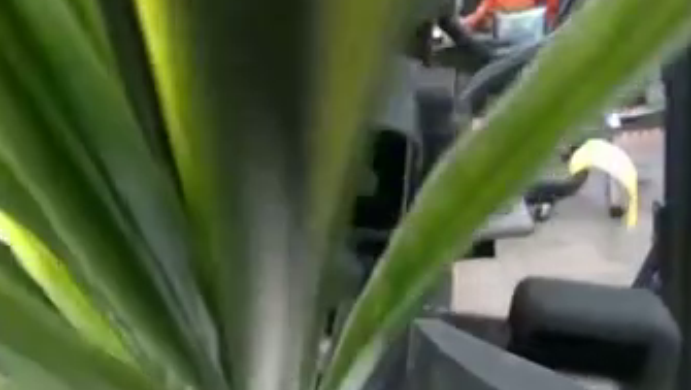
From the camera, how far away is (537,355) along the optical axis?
195 millimetres

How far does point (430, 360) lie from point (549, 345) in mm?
101

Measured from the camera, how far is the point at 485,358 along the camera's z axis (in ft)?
0.30

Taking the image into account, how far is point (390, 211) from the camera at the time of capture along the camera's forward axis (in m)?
0.20

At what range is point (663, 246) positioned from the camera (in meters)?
0.49

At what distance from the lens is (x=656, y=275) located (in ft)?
1.64

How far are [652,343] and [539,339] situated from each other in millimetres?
27

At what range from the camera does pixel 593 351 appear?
19.2 cm

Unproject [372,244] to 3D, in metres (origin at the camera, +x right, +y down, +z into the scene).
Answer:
(0.007, 0.015, 0.211)

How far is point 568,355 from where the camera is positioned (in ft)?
0.64

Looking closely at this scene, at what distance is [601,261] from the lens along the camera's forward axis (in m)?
3.33

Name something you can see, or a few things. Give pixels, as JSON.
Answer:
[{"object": "leaves", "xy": [246, 176]}]

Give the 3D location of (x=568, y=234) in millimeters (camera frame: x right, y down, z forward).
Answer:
(1124, 211, 3688)
